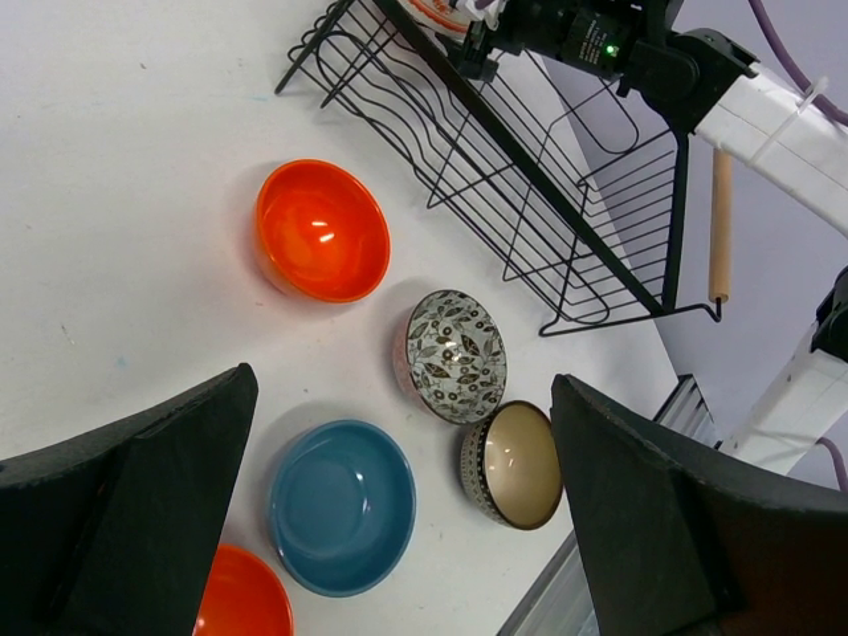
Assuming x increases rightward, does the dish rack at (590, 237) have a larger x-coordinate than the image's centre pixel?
yes
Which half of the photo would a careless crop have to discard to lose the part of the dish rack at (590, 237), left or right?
right
